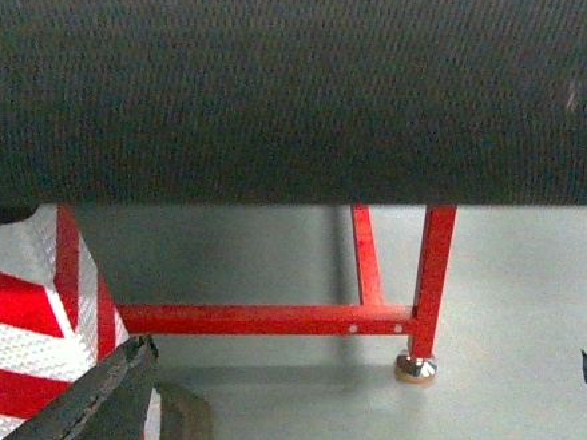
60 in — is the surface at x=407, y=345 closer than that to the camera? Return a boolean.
true
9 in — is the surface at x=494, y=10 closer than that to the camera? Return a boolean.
true
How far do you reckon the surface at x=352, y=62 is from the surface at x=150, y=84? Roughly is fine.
2 in
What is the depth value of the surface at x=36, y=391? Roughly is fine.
24 in
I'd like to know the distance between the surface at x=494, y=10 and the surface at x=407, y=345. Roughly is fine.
41 in
